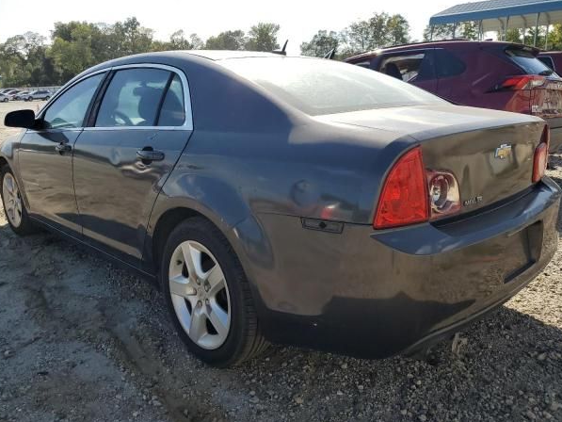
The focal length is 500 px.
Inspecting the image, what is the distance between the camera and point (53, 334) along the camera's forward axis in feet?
9.75

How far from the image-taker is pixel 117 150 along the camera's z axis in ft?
9.80

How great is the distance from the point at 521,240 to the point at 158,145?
1862 mm

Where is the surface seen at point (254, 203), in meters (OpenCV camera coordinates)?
(-0.11, -0.03, 2.14)

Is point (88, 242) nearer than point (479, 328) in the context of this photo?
No

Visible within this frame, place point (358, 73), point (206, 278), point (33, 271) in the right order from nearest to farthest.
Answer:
point (206, 278), point (358, 73), point (33, 271)

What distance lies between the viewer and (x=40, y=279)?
3.79 m

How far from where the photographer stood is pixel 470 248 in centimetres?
194

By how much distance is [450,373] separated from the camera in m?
2.43

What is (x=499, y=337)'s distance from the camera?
106 inches

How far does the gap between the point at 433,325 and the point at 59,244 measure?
144 inches

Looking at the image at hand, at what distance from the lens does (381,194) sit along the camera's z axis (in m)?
1.83

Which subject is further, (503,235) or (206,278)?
(206,278)

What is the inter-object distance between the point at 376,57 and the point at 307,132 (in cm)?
489

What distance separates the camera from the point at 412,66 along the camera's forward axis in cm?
665

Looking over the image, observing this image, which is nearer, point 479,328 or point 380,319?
point 380,319

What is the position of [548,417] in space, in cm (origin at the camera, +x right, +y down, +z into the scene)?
(112, 86, 209)

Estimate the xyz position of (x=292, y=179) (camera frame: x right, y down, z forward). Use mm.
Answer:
(46, -127, 2018)

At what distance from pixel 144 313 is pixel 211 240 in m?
1.12

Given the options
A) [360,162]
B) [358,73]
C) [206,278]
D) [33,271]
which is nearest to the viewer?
[360,162]

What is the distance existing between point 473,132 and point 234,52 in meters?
1.63

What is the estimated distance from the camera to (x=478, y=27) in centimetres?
2519

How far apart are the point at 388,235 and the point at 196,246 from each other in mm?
1053
